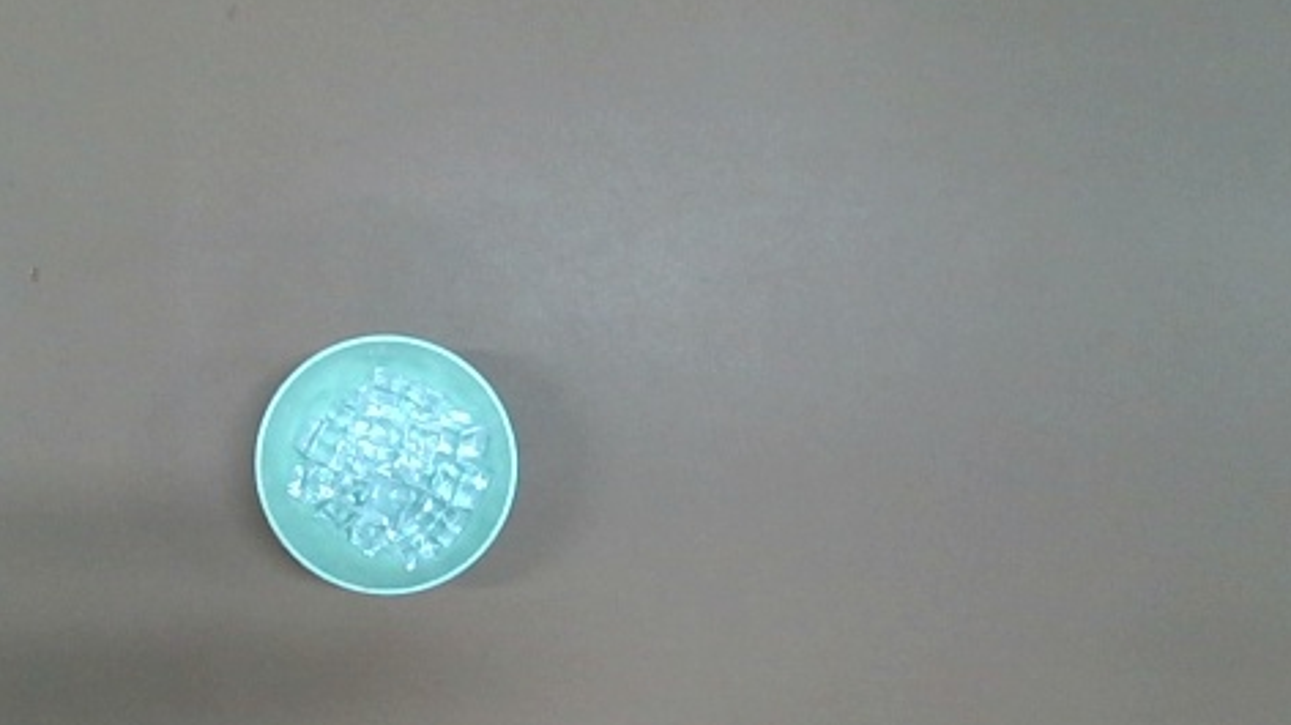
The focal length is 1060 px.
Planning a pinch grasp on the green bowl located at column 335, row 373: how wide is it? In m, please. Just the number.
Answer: 0.137
